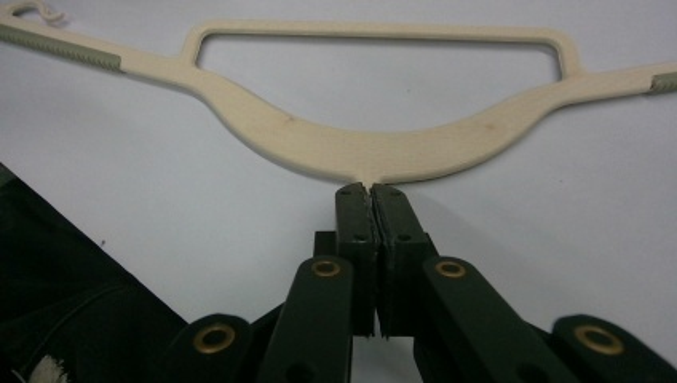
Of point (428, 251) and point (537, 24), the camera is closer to point (428, 251).
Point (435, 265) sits 0.07 meters from the camera.
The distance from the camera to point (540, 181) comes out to 0.11 meters.
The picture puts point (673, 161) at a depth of 0.12 meters.
